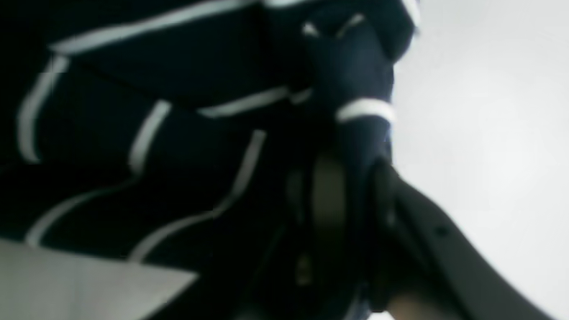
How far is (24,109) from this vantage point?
147mm

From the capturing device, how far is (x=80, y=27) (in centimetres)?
14.9

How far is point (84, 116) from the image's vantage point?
14.3 cm

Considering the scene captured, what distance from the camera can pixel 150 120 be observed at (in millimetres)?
141
